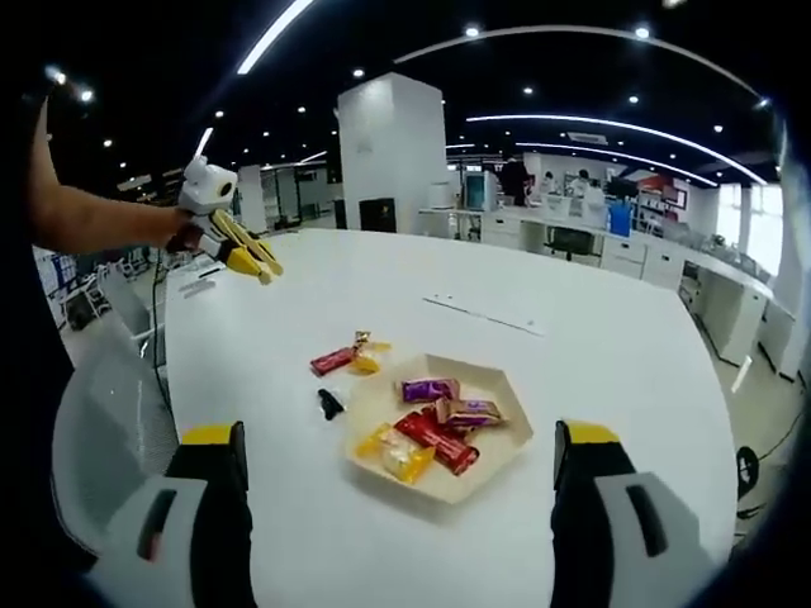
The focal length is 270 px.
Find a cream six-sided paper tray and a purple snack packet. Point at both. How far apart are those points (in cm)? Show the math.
Cream six-sided paper tray: pixel (375, 404), depth ≈ 32.4 cm
Purple snack packet: pixel (418, 392), depth ≈ 32.0 cm
Gap across the image ≈ 5.7 cm
Depth gap = 32.4 − 32.0 = 0.4 cm
Total distance = √(gap across the image² + depth gap²) = √(5.7² + 0.4²) = 5.7 cm
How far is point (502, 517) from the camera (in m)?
0.178
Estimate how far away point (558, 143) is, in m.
4.596
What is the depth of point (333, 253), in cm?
112.1
